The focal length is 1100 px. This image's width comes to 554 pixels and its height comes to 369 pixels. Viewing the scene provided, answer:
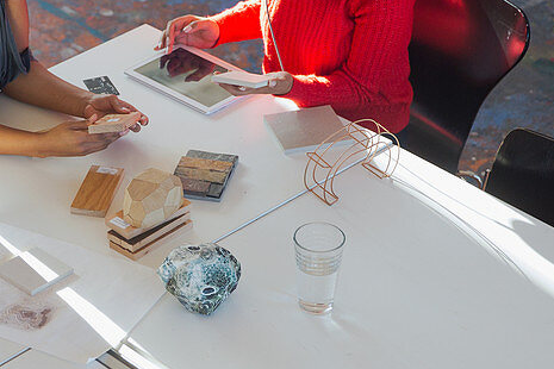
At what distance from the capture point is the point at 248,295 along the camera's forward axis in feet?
6.61

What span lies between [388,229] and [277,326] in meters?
0.37

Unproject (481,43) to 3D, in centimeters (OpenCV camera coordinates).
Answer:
(48, -33, 265)

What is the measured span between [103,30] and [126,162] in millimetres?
2074

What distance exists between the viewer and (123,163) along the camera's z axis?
7.72 feet

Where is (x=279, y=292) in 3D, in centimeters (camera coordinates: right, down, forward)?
(0, 20, 203)

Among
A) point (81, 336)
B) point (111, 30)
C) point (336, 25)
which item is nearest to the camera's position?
point (81, 336)

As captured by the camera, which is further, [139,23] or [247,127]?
[139,23]

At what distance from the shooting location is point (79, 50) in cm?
417

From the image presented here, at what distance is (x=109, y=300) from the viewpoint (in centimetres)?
198

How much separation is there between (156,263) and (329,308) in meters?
0.34

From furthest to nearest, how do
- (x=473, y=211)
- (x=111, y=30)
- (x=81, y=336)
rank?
(x=111, y=30), (x=473, y=211), (x=81, y=336)

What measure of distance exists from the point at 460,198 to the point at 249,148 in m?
0.46

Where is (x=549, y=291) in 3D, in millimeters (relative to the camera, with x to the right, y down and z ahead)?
(494, 195, 2069)

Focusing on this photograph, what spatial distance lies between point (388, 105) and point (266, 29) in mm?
404

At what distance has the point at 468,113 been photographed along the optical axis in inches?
108

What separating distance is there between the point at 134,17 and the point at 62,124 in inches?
84.0

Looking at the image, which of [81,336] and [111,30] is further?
[111,30]

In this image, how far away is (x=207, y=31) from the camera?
2.83 meters

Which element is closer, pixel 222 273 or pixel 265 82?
pixel 222 273

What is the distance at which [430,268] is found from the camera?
211 cm

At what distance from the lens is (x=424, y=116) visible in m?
2.85

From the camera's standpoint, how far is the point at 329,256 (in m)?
1.92
